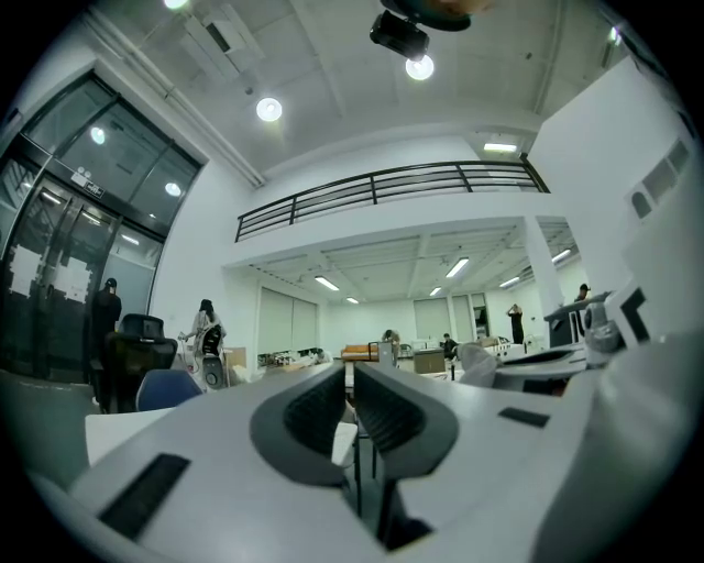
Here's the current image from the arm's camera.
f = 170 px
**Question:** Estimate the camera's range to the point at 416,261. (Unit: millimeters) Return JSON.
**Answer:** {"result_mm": 3339}

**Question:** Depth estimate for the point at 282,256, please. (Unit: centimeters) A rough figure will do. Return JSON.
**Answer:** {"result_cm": 273}

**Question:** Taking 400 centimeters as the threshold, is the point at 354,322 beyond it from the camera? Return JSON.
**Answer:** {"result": true}

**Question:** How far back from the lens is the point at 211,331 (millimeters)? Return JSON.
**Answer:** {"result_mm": 1689}

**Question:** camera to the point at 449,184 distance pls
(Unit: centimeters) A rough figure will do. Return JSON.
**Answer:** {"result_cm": 218}

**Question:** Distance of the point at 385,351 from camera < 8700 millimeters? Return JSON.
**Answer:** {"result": true}

